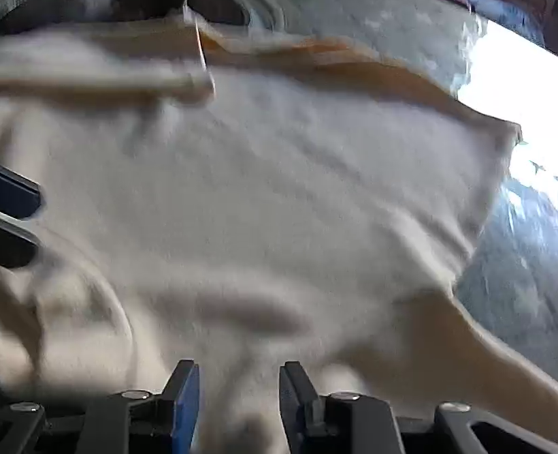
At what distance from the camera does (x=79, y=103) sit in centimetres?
26.1

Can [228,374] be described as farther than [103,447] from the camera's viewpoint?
Yes

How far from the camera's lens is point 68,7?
0.391m

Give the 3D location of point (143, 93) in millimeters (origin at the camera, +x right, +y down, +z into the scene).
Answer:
(-75, -76, 270)

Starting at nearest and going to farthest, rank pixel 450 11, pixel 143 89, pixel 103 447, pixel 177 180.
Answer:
pixel 103 447
pixel 177 180
pixel 143 89
pixel 450 11

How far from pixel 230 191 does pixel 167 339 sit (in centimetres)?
8.9

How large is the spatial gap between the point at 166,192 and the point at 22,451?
174 mm

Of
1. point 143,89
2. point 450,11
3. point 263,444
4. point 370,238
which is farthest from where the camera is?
point 450,11

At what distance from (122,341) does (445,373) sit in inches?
4.30

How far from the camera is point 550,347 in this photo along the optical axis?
0.697 feet

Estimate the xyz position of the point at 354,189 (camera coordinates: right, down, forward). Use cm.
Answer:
(3.6, -1.8, 23.9)

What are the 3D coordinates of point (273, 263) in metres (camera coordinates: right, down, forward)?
(-0.002, 0.014, 0.192)

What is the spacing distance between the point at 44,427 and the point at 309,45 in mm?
294

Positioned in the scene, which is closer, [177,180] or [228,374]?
[228,374]

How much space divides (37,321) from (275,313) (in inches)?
3.19

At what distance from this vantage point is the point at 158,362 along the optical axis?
155mm

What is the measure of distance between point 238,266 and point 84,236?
69 mm

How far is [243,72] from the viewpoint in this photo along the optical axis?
1.017 feet

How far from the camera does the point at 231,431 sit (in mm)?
141

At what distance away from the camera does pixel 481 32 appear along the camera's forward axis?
0.468 meters

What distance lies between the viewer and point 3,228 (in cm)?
14.6

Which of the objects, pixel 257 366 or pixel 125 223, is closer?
pixel 257 366

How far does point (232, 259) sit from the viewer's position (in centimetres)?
20.1
